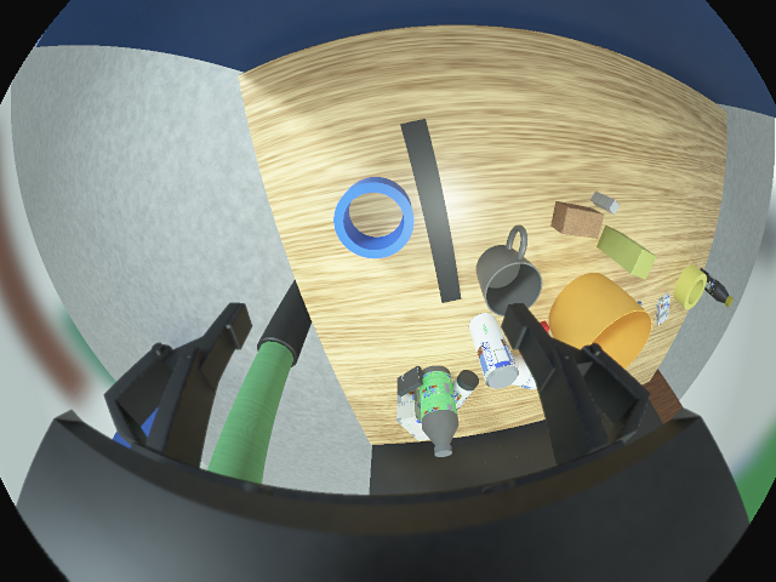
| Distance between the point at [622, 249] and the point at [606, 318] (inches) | 4.6 inches |
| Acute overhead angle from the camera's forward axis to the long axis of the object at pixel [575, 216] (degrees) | 88° |
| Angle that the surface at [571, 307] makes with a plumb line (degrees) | 4° |
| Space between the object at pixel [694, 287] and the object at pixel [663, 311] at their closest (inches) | 1.3 inches |
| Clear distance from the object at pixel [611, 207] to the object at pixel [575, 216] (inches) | 0.3 inches |
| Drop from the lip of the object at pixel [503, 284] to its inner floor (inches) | 2.6 inches |
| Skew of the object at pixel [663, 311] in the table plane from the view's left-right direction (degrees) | 52° |
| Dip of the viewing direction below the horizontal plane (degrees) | 58° |
